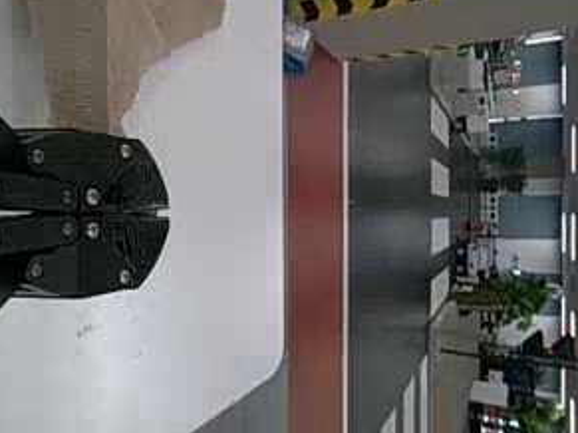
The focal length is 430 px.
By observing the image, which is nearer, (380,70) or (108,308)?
(108,308)

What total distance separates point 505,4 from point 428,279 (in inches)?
179.78

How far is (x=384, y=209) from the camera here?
4107 mm

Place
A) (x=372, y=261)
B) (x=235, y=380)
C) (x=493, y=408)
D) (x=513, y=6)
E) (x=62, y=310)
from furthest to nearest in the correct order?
(x=493, y=408), (x=372, y=261), (x=513, y=6), (x=235, y=380), (x=62, y=310)

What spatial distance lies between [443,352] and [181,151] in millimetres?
6566

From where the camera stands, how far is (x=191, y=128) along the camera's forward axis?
45.4 cm

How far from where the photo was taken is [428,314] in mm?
6090

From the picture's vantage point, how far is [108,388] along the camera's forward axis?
14.43 inches

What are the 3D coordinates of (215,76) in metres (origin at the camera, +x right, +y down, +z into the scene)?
(-0.082, -0.157, 0.485)

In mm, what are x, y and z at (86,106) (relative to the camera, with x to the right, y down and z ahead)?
(-136, -74, 295)

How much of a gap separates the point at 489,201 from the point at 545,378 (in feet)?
16.303

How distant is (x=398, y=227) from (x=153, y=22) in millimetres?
4385

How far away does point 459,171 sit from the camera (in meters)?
9.412

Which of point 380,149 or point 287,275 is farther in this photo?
point 380,149

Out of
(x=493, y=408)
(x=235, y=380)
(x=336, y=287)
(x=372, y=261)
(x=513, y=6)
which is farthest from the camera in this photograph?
(x=493, y=408)

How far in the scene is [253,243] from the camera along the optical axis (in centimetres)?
55.3

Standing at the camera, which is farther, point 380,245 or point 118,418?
point 380,245

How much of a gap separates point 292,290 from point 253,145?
1.979 meters

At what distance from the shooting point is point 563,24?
228.4cm

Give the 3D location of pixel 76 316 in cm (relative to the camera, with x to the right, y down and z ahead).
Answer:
(-16.3, 7.7, 34.1)

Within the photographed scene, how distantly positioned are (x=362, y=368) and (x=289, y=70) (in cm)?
248.5

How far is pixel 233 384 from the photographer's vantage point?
51.9cm

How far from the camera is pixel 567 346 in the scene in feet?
17.766
